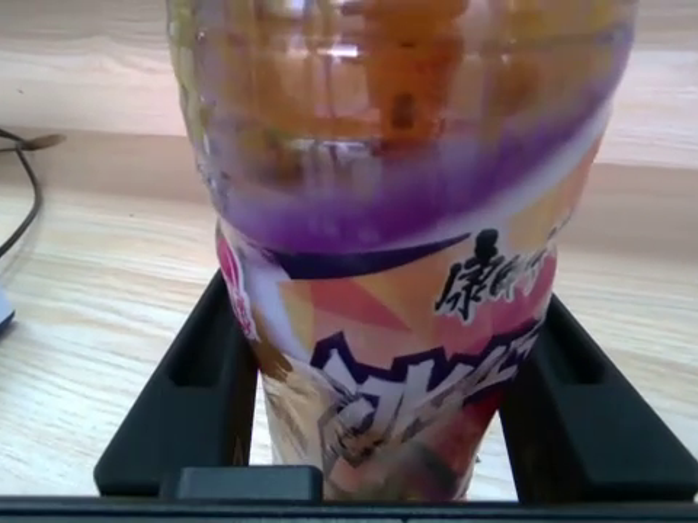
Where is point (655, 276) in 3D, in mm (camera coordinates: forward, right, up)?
(273, 174, -9)

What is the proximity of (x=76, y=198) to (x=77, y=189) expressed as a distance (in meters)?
0.020

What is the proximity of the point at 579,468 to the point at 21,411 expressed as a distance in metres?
0.248

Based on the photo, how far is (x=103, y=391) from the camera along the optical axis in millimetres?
229

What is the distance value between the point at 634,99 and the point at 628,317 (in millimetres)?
193

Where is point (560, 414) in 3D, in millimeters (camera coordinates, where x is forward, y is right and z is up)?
(74, 33, -24)

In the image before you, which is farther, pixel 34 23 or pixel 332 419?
pixel 34 23

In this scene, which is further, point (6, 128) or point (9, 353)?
point (6, 128)

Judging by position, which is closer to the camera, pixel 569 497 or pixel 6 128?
pixel 569 497

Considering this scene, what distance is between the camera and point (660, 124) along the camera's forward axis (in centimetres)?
35.8

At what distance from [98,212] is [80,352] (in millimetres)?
168

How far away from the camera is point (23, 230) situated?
356 millimetres

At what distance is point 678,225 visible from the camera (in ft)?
1.019

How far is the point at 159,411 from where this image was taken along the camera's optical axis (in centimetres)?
7.4

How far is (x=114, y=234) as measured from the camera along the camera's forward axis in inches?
13.72

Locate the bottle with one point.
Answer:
(397, 218)

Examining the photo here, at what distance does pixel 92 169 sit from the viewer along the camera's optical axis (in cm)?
45.0

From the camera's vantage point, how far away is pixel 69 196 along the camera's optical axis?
40.5 cm
